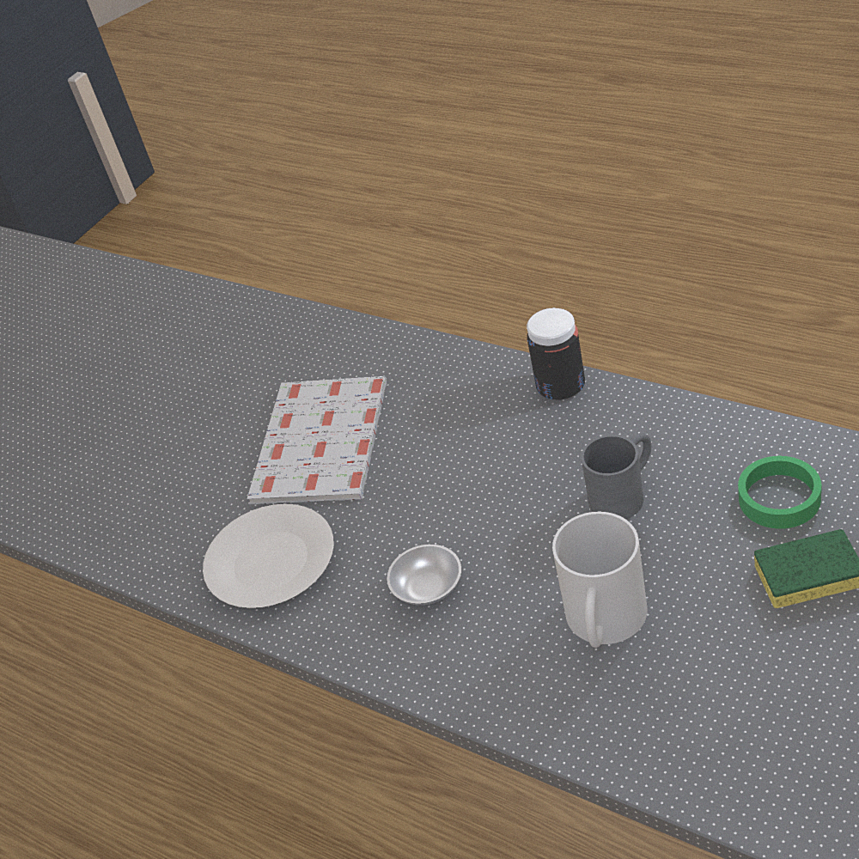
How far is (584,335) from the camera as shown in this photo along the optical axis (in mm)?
2909

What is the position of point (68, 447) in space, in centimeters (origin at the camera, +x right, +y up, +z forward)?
(-50.9, -2.5, 182.2)

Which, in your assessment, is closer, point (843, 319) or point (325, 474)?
point (325, 474)

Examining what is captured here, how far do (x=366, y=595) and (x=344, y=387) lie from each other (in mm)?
367

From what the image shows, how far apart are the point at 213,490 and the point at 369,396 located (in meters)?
0.24

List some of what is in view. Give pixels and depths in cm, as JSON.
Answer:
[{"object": "mug", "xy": [603, 595], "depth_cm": 134.5}, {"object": "book", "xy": [319, 441], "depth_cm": 171.0}]

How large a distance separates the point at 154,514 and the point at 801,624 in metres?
0.82

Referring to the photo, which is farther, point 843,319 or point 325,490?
point 843,319

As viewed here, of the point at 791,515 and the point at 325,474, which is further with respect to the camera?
the point at 325,474

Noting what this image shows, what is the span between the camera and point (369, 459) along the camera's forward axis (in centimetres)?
168.0

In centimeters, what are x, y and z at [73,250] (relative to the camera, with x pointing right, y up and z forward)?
(-60.6, 30.5, 219.7)

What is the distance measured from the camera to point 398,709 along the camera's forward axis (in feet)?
4.58

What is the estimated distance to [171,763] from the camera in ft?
7.52

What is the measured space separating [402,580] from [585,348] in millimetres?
1460

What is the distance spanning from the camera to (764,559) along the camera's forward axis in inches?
55.52

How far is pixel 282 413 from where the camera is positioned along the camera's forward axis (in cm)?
176.7

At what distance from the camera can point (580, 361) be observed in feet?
5.47

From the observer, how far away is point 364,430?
1.71 meters
